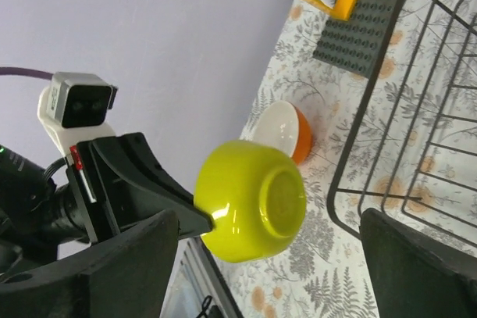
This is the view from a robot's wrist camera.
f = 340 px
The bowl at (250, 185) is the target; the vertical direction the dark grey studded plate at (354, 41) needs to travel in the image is down.
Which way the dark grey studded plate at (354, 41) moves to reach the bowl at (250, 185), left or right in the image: left.
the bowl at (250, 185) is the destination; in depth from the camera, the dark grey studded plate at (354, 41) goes closer
